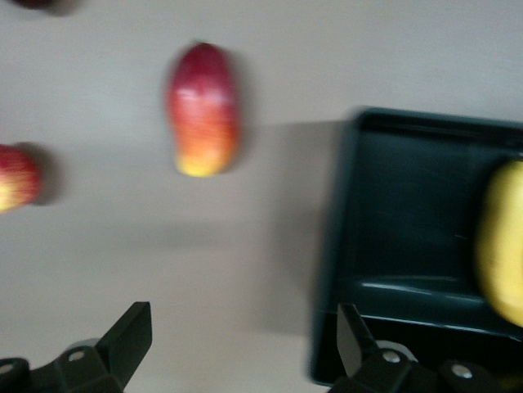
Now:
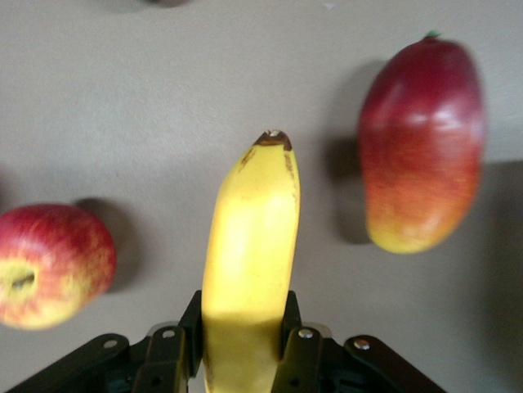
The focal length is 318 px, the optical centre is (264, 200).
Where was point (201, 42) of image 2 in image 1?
[83, 40]
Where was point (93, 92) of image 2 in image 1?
[19, 72]
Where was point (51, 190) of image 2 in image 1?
[0, 136]
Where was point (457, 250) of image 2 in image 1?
[259, 181]
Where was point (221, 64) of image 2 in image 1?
[97, 55]
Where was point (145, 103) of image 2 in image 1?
[52, 80]
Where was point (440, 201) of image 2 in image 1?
[203, 142]
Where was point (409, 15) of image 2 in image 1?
[213, 22]
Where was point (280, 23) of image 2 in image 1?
[132, 27]
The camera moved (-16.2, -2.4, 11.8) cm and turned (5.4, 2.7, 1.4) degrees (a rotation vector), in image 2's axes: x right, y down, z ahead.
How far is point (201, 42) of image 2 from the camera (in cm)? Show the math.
Match in image 1: (83, 40)
Lens distortion: small
With the camera's turn undone = (83, 40) rotated by (-5.4, -2.7, -1.4) degrees = (67, 77)
Disparity in x = 67 - 201 = -134 px
Pixels from centre = 67 - 264 = -197 px
Depth = (focal length * move right - pixels from centre * move ahead) / disparity = (318 * (-16.2) - (-197) * 11.8) / (-134) = (-5151.6 - (-2324.6)) / (-134) = -2827 / (-134) = 21.1 cm
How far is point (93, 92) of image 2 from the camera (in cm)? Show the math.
Match in image 1: (19, 72)
Lens distortion: small
With the camera's turn undone = (19, 72) rotated by (-5.4, -2.7, -1.4) degrees = (0, 108)
Disparity in x = 0 - 93 = -93 px
Pixels from centre = 0 - 264 = -264 px
Depth = (focal length * move right - pixels from centre * move ahead) / disparity = (318 * (-16.2) - (-264) * 11.8) / (-93) = (-5151.6 - (-3115.2)) / (-93) = -2036.4 / (-93) = 21.9 cm
